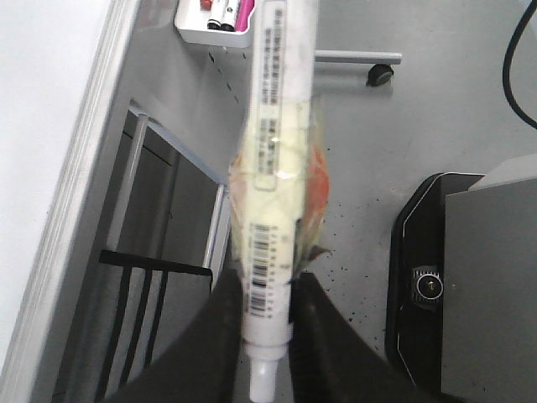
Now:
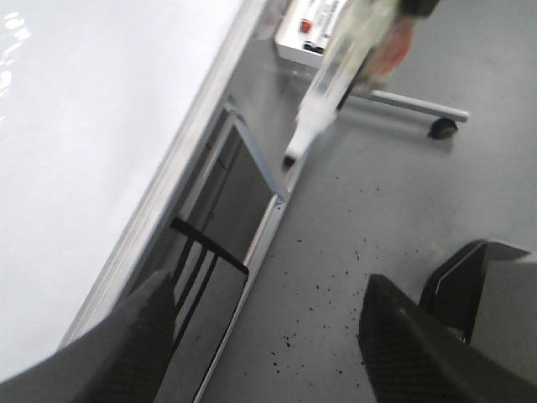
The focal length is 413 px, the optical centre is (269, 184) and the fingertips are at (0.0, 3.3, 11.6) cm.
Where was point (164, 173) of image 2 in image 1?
[58, 215]
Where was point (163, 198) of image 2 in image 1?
[63, 245]
